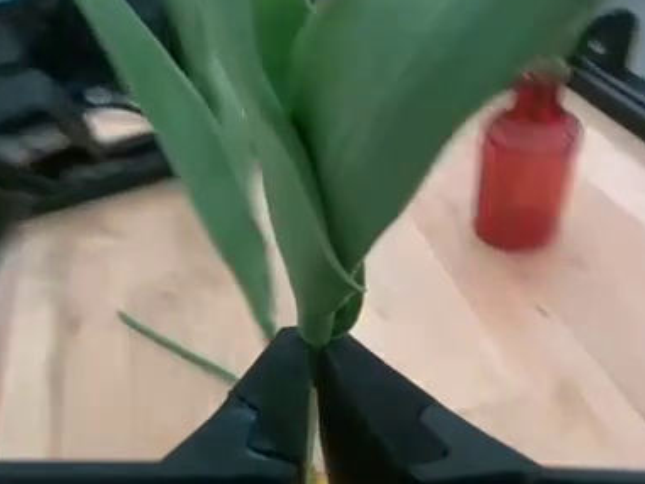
[request] Please determine how far apart the spot at (171, 322) and the spot at (300, 352) are.
(A) 23.4 inches
(B) 12.6 inches
(C) 6.8 inches
(D) 3.7 inches
[reply] (B)
[request] what depth is the spot at (617, 158) at
(A) 28.0 inches
(B) 18.4 inches
(C) 12.1 inches
[reply] (B)
[request] When you look at this photo, can you tell me which of the two, the spot at (640, 48) or the spot at (171, 322), is positioned farther away from the camera that took it?
(A) the spot at (171, 322)
(B) the spot at (640, 48)
[reply] (B)
[request] Compute the depth of the spot at (41, 24) in camera coordinates.
(A) 61.8 inches
(B) 97.7 inches
[reply] (B)
[request] Measure the spot at (41, 24) to the spot at (571, 166), straight line.
(A) 108.9 inches
(B) 235.9 inches
(C) 23.2 inches
(D) 50.3 inches
[reply] (A)
[request] The spot at (617, 158) is how far from the spot at (27, 440)?
(A) 60.5 inches
(B) 10.8 inches
(C) 19.2 inches
(D) 34.1 inches
[reply] (C)
[request] Tell me: the spot at (571, 166) or the spot at (300, 352), which is nearer the camera?
(A) the spot at (571, 166)
(B) the spot at (300, 352)
[reply] (B)
[request] Quick sanity check: the spot at (27, 440) more than 20 inches out from the camera?
(A) No
(B) Yes
[reply] (A)
